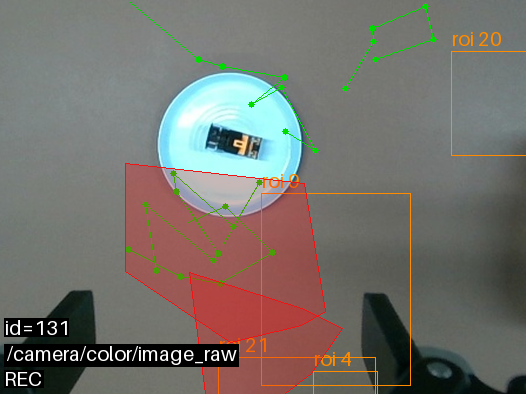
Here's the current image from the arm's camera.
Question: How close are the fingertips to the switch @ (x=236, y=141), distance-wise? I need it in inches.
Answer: The switch @ (x=236, y=141) is 16.1 in away.

